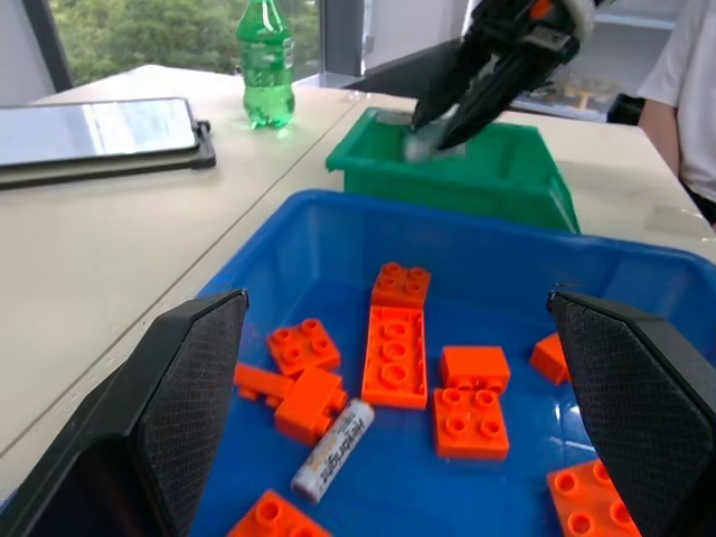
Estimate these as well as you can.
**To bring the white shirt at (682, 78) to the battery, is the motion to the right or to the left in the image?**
Left

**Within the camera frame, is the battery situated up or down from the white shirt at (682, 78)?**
Down

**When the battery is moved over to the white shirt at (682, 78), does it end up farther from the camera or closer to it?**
Farther

